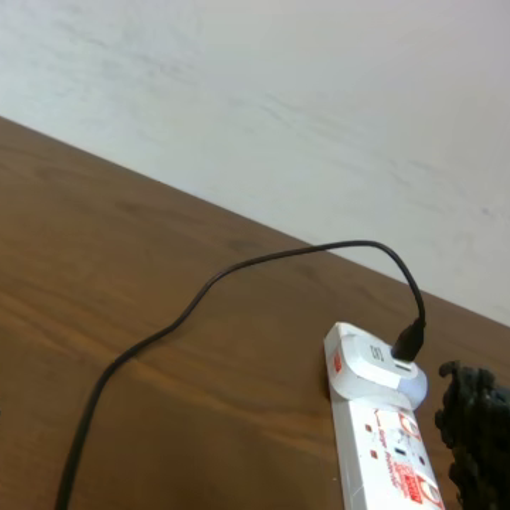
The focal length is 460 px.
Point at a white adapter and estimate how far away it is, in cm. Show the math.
Pixel: (380, 384)
Opposite edges: (335, 423), (412, 413)
Apparent span = sqrt((412 - 335)^2 + (423 - 413)^2) = 78 px
Physical span ≈ 5.7 cm
Distance = focal length * physical span / apparent span = 460 * 5.7 / 78 = 33.6 cm
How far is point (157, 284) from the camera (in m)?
0.42
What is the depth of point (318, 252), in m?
0.59
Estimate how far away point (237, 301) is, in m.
0.44
